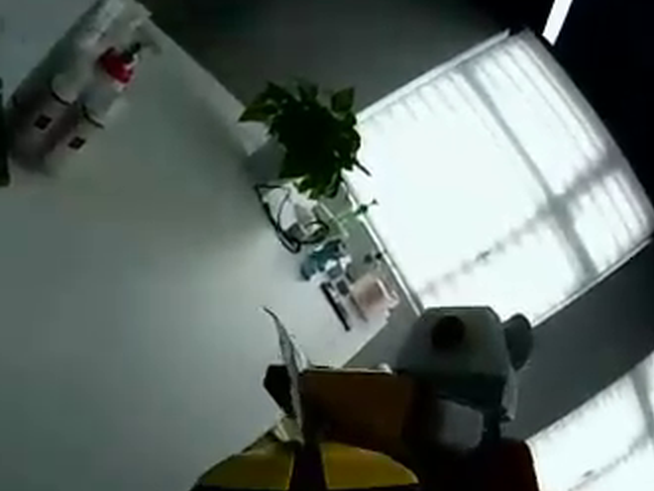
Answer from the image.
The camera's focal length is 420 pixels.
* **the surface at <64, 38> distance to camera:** 29.5 centimetres
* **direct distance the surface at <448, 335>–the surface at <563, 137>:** 275.3 centimetres
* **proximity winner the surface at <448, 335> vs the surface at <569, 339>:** the surface at <448, 335>
